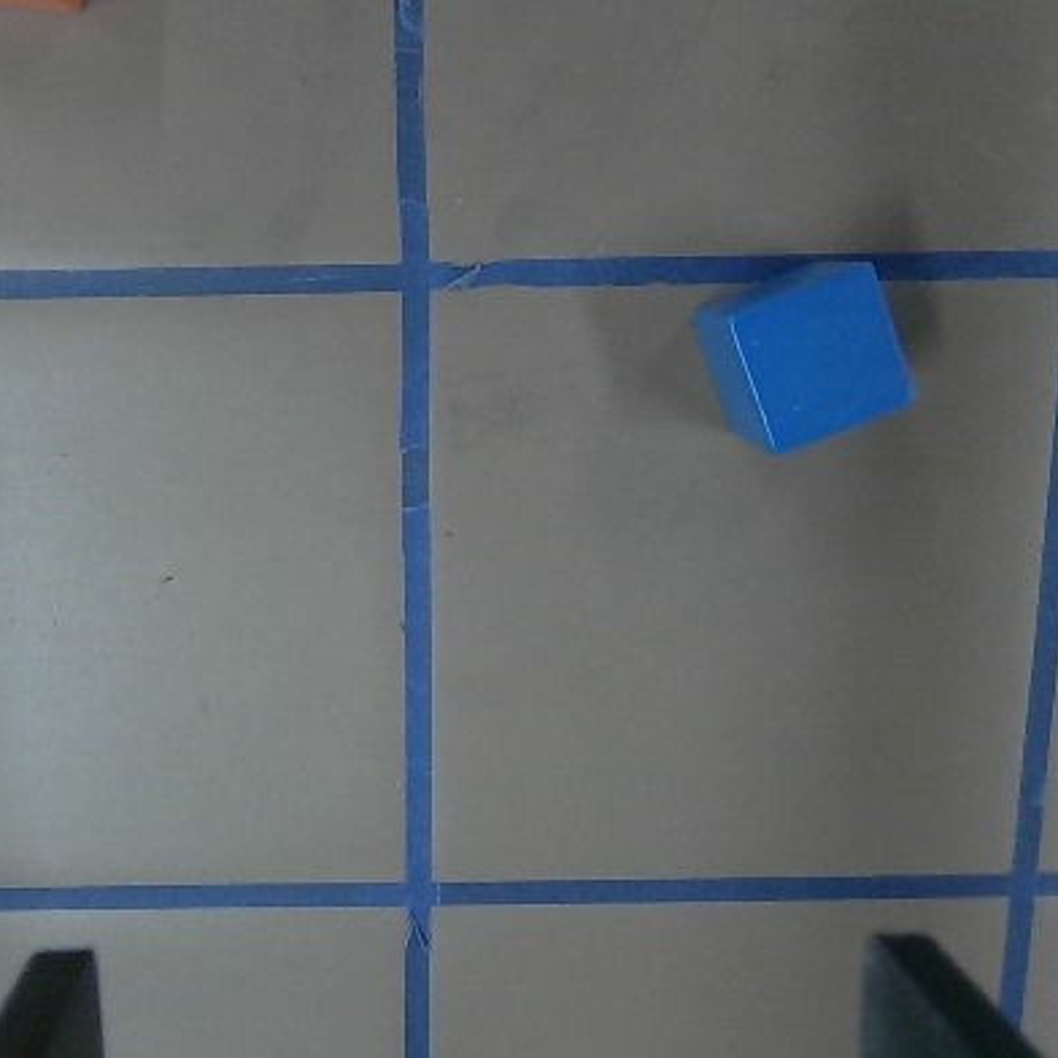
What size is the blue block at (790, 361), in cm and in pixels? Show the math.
Actual span ≈ 5.7 cm
Opposite edges: (719, 387), (892, 325)
Span in the image = √((892 - 719)² + (387 - 325)²) = 184 px
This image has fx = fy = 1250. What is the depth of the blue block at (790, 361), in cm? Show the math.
Depth = focal length · actual span / span in the image = 1250 · 5.7 / 184 = 38.7 cm
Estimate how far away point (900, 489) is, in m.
0.457
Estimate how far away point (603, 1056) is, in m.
0.503
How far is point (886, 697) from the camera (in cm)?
47.3
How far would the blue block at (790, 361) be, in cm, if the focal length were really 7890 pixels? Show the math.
Depth = focal length · actual span / span in the image = 7890 · 5.7 / 184 = 244.4 cm
